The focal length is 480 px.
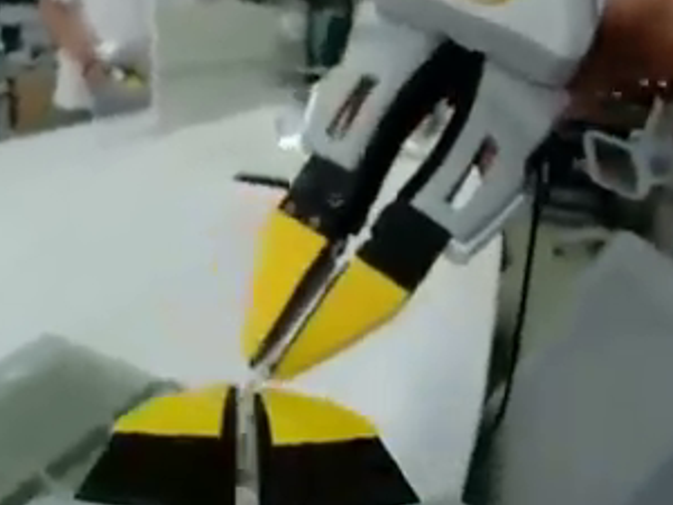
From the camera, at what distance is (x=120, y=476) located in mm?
71

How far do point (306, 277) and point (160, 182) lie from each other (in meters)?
0.711

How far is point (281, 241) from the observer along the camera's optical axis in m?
0.149

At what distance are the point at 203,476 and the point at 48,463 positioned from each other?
192 mm

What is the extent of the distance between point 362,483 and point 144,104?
1.646 m

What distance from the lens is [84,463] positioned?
22.1cm

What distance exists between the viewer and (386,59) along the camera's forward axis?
0.500 feet

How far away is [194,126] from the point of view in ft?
4.102

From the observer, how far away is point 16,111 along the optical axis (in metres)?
3.428

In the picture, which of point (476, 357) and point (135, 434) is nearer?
point (135, 434)

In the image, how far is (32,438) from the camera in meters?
0.240

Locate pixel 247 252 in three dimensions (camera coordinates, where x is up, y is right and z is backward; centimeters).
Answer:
(0.0, -10.4, -55.9)

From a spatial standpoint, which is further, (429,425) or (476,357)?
(476,357)

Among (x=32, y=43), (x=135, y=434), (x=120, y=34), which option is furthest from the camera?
(x=32, y=43)

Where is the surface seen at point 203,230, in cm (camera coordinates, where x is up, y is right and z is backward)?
(2.8, -17.4, -60.7)

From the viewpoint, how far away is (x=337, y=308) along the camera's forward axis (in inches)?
5.63

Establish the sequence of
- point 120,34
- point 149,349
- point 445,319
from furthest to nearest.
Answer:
point 120,34 → point 445,319 → point 149,349

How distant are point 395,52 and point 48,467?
253 mm

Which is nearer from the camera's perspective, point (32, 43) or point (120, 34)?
point (120, 34)

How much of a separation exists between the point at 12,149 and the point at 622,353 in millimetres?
1216

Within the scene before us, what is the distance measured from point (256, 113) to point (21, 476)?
1.429 meters

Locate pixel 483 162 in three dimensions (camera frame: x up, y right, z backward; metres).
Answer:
(0.027, 0.048, -0.147)

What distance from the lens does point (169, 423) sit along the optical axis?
0.090 metres
